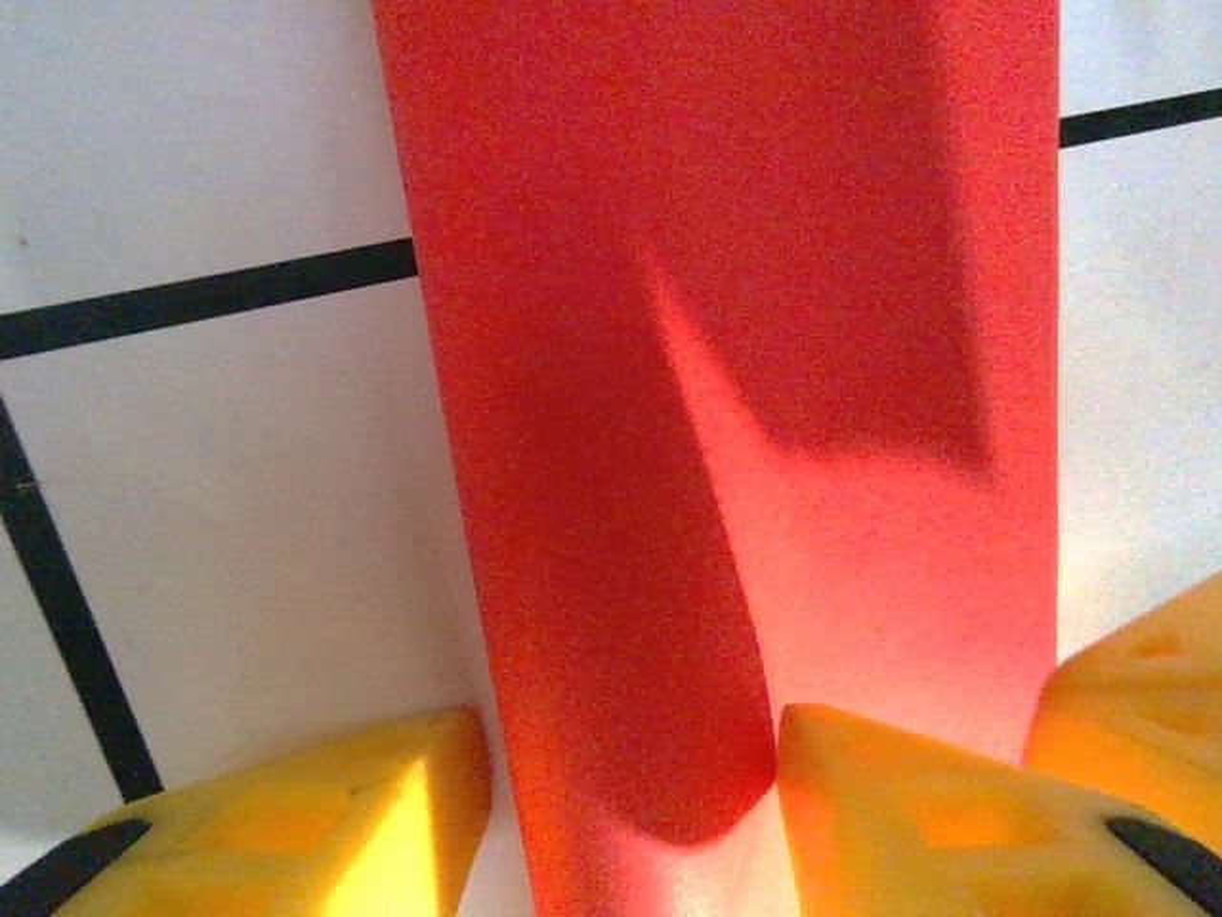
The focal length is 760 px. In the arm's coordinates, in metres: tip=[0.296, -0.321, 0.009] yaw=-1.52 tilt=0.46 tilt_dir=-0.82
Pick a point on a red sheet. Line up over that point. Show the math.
Red sheet: at (736, 243)
Spot straight below the gripper: (618, 738)
Gap right in the image ≈ 0.014 m
Gap up in the image ≈ 0.060 m
Image right, in the arm's axes = (cos(yaw), sin(yaw)) = (cos(-1.52), sin(-1.52)) = (0.051, -0.999)
Image up, in the arm's axes = (-sin(yaw), cos(yaw)) = (0.999, 0.051)
Move = gap right × image right + gap up × image up = 0.014 × (0.051, -0.999) + 0.060 × (0.999, 0.051) = (0.061, -0.011) m
Goal = tip + move = (0.296, -0.321) + (0.061, -0.011) = (0.357, -0.332) m
Distance to move = √(0.061² + (-0.011)²) = 0.062 m
Lined up before the move (within 0.02 m)? 0.062 ≥ 0.02, so no
